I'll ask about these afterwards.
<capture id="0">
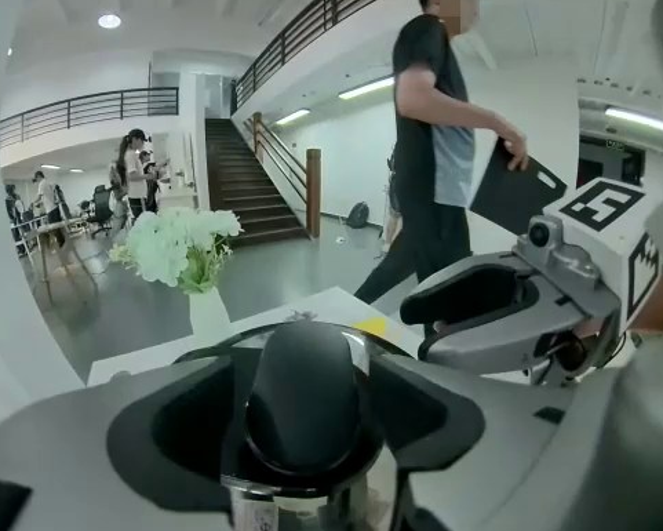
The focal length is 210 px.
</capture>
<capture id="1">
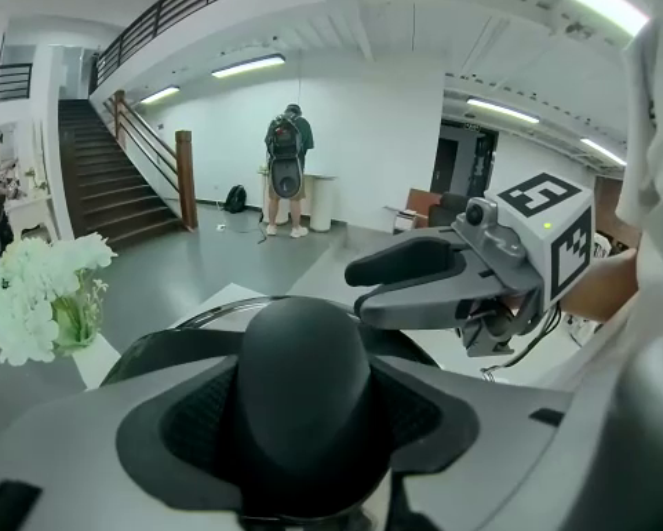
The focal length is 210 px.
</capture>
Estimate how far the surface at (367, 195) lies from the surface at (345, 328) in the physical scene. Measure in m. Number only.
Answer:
3.00
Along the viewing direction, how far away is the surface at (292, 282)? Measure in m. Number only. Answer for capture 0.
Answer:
1.90
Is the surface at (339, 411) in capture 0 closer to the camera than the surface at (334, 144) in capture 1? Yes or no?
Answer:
yes
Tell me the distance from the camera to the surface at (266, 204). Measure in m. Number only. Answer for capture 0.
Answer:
3.14
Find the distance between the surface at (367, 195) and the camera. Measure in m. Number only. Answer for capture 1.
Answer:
2.88
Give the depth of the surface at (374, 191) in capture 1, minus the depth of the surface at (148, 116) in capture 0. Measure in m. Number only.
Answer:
-0.59
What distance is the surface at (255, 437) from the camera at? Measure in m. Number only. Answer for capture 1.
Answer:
0.07
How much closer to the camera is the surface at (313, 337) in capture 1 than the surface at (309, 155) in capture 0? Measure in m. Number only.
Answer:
2.52
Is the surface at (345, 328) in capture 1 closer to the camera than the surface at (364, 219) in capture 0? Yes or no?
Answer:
yes
